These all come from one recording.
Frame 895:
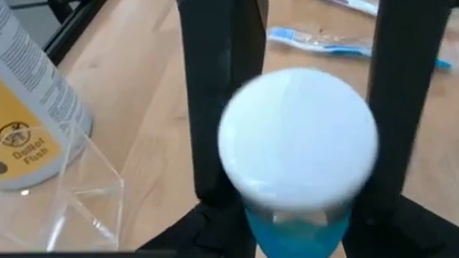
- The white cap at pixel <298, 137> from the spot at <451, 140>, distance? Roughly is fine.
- 26 cm
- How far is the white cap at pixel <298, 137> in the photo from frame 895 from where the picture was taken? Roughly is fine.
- 5 cm
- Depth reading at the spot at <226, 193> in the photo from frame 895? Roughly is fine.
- 7 cm
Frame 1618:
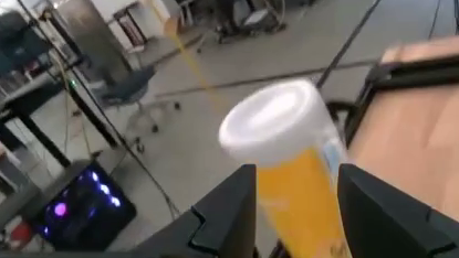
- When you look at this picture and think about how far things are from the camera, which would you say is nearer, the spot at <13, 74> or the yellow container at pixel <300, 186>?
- the yellow container at pixel <300, 186>
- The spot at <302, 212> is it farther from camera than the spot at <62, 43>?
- no
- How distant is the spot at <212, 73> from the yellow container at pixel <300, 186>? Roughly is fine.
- 388 cm
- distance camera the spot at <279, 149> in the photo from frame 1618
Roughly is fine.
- 31 cm
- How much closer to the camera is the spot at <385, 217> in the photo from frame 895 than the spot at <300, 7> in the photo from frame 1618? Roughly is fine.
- 456 cm
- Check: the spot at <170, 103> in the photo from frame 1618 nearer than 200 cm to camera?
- no
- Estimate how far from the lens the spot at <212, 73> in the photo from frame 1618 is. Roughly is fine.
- 413 cm
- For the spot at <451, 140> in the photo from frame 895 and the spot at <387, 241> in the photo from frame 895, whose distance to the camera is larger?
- the spot at <451, 140> in the photo from frame 895
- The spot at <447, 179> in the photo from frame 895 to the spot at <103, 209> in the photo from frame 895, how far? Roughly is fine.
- 26 cm
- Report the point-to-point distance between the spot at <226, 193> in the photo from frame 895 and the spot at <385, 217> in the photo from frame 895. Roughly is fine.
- 3 cm
